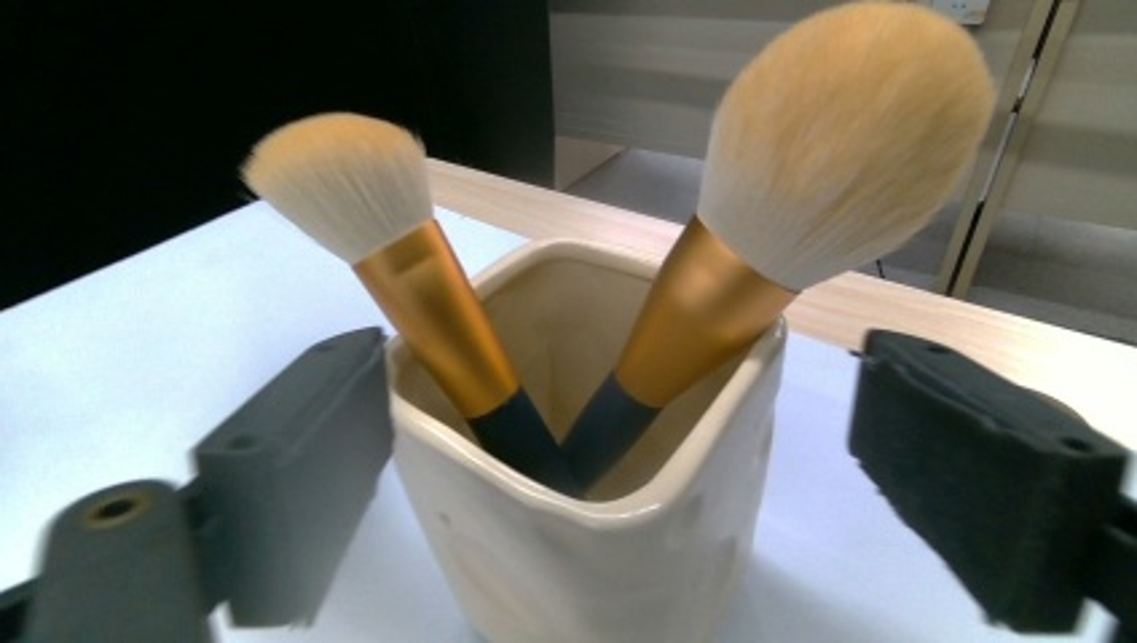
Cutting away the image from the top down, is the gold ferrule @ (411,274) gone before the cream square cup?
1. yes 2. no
1.
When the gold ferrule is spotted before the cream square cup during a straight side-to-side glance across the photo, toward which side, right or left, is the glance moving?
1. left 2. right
2.
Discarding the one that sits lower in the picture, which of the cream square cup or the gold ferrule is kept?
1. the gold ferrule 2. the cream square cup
1.
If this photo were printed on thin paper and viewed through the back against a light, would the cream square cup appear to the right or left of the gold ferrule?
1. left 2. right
1.
